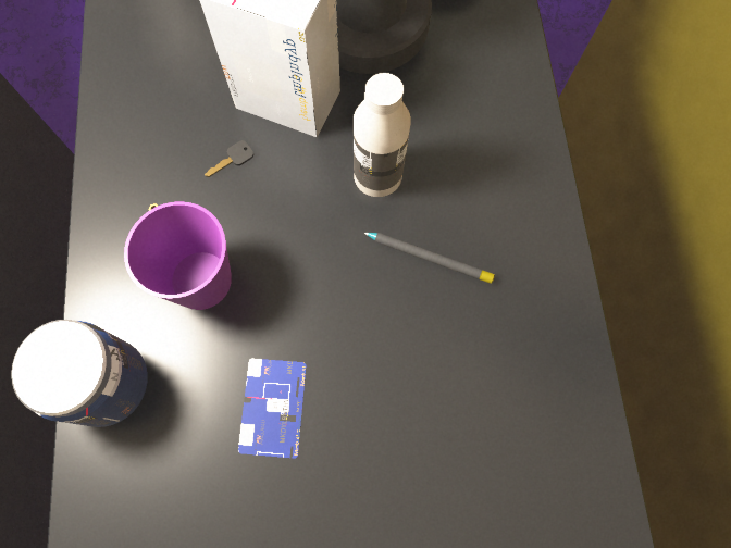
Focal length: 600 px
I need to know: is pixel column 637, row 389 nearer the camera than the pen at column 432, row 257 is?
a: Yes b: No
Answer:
b
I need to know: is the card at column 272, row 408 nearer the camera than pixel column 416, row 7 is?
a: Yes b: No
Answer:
a
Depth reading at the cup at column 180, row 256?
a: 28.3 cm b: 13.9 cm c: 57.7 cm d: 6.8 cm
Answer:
c
